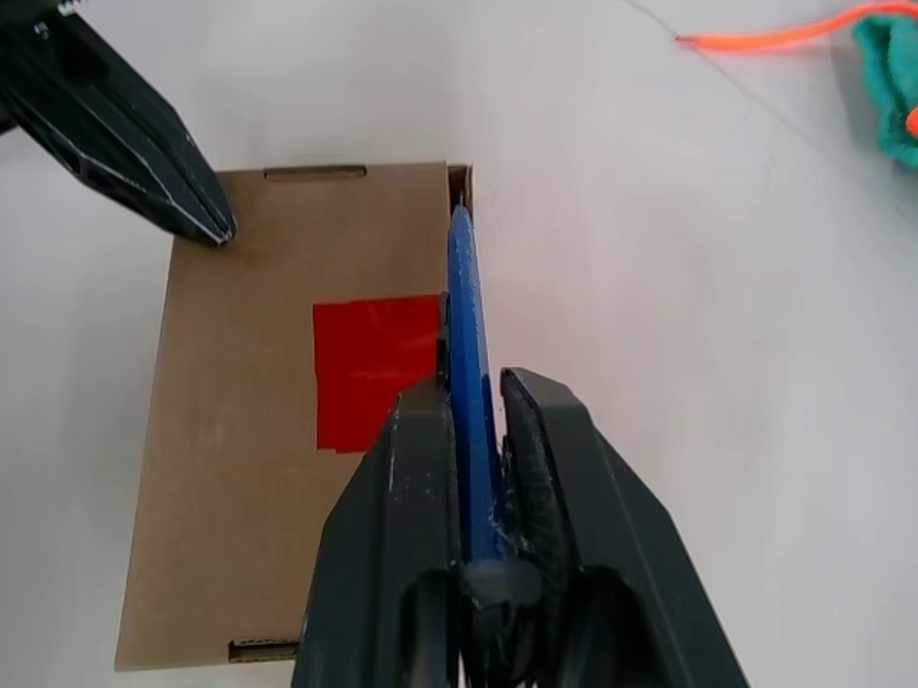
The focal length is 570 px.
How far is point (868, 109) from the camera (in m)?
0.268
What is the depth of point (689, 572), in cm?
5.9
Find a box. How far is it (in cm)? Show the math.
Location: (289, 321)
Endpoints: (256, 659), (329, 167)
Size in the image = sqrt((329 - 256)^2 + (659 - 167)^2) = 497 px
Physical size ≈ 13.2 cm
Depth = focal length * physical size / size in the image = 570 * 13.2 / 497 = 15.1 cm
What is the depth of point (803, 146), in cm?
26.0
